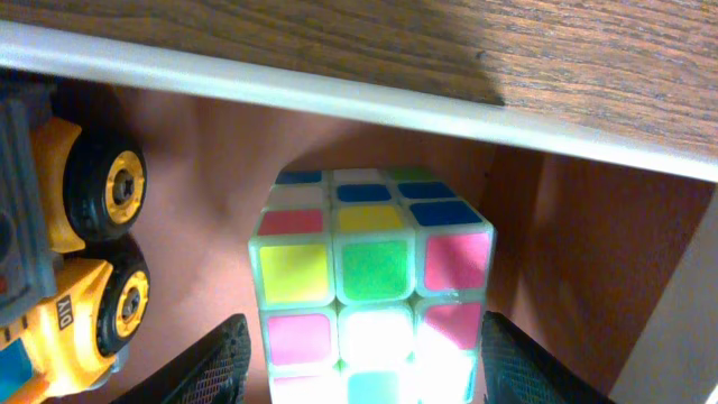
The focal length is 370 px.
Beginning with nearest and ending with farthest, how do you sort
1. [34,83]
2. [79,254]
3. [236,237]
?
1. [34,83]
2. [79,254]
3. [236,237]

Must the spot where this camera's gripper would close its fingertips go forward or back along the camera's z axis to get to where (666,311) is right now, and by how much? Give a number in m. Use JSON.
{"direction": "back", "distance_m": 0.024}

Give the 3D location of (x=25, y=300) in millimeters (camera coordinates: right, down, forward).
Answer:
(-77, 23, 84)

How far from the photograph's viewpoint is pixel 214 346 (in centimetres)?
7.5

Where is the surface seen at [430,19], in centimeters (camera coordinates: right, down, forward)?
(2.5, -6.0, 12.0)

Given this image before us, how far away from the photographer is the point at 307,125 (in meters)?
0.128

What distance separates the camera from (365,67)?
0.123 m

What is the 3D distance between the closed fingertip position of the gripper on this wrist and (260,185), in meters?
0.066

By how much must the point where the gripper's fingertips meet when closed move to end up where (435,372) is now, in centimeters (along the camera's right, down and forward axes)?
(2.1, 1.0, 0.1)

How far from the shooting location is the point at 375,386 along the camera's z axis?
0.095m

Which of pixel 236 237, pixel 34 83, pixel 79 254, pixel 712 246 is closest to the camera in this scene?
pixel 712 246

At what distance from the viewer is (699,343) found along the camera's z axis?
6.6 cm

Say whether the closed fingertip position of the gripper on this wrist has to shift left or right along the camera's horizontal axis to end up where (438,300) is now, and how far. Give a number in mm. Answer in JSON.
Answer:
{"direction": "right", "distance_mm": 21}

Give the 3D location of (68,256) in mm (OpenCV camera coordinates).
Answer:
(-87, 17, 109)

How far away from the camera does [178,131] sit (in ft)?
0.408

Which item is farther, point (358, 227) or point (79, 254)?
point (79, 254)

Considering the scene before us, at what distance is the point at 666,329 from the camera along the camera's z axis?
71 mm

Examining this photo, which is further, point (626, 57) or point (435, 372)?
point (626, 57)

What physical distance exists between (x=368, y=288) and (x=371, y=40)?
0.267ft

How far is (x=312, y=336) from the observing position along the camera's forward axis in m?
0.089

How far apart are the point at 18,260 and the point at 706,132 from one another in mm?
229

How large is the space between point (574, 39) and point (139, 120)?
153mm

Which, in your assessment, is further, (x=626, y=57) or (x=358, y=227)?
(x=626, y=57)

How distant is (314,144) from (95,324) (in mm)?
88

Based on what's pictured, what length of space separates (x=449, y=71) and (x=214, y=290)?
0.402 ft

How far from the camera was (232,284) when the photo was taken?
14.6 cm

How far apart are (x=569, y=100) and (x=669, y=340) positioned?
0.093 meters
